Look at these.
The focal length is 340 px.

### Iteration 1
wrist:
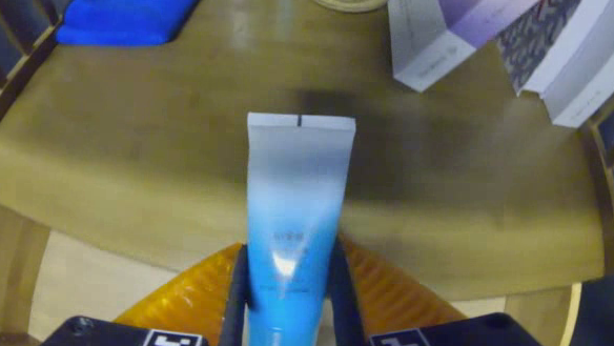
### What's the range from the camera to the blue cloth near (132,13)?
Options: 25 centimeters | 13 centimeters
25 centimeters

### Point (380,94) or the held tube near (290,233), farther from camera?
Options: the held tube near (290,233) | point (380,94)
point (380,94)

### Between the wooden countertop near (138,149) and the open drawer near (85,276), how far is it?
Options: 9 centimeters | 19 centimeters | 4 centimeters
19 centimeters

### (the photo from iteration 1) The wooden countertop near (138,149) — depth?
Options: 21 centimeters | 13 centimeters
21 centimeters


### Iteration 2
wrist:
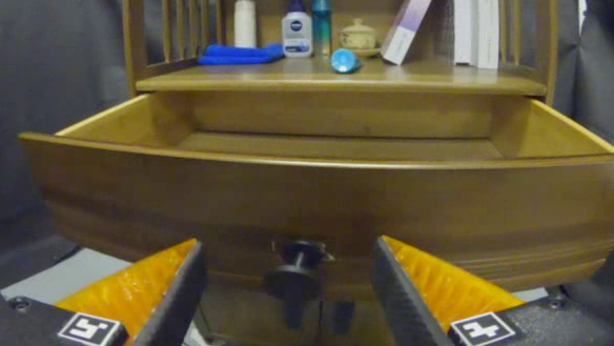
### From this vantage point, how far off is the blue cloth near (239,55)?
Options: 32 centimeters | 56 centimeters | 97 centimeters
56 centimeters

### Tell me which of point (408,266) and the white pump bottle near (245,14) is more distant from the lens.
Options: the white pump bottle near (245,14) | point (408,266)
the white pump bottle near (245,14)

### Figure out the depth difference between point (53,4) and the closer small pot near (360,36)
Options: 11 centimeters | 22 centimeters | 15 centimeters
22 centimeters

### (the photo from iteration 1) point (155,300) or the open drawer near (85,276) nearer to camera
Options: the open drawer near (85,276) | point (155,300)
point (155,300)

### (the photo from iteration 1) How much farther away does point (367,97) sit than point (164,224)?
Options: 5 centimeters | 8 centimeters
5 centimeters

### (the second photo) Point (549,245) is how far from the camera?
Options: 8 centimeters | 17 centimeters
17 centimeters

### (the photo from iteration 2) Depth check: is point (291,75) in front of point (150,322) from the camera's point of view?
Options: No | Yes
No

